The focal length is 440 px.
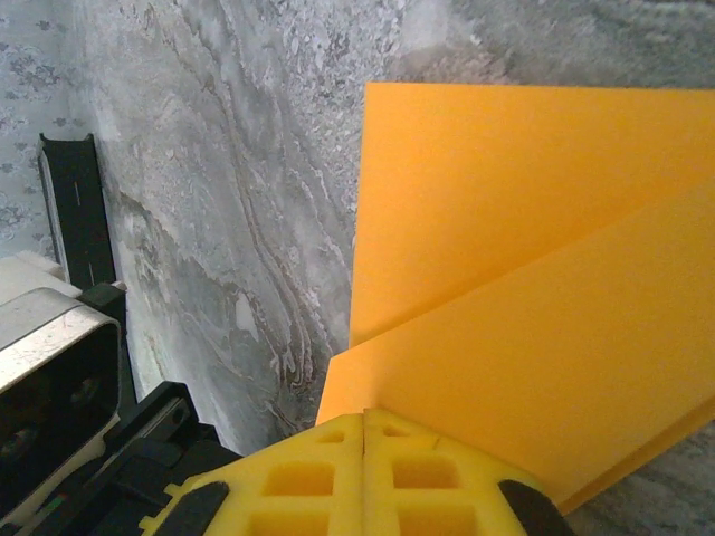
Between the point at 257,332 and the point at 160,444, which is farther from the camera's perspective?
the point at 257,332

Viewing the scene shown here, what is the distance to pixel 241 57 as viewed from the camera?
0.141 meters

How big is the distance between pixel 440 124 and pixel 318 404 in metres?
0.097

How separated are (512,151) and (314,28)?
71 mm

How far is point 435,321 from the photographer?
0.236 feet

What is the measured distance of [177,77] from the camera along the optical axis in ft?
0.644

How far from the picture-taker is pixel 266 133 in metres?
0.136

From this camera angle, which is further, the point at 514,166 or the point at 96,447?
the point at 96,447

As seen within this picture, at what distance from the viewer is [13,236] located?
0.557m

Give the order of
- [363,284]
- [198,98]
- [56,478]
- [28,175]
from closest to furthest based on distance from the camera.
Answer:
1. [363,284]
2. [56,478]
3. [198,98]
4. [28,175]

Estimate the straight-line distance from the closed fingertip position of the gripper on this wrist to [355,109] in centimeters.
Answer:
7.2

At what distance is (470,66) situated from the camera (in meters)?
0.073

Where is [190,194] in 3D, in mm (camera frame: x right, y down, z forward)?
(-80, -35, 207)

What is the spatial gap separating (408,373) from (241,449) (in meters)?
0.159

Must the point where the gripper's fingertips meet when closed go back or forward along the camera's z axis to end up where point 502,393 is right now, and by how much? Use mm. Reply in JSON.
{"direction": "back", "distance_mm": 29}

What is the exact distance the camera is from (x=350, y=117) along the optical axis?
0.101 m

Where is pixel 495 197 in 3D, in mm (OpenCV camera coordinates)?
(20, -10, 63)

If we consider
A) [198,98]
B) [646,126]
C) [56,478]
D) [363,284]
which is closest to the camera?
[646,126]

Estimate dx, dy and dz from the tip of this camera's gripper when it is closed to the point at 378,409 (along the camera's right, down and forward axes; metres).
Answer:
(0.003, -0.006, -0.003)

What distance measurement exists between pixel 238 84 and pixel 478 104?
106mm

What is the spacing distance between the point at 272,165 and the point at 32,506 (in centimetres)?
12.5

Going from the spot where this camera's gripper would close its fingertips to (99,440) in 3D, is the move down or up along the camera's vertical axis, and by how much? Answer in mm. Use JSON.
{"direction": "down", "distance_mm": 25}

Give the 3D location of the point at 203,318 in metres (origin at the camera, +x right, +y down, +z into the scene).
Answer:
(-0.079, 0.026, 0.223)

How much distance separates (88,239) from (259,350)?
357 millimetres

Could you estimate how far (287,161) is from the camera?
0.128m

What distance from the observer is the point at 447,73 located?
7.7cm
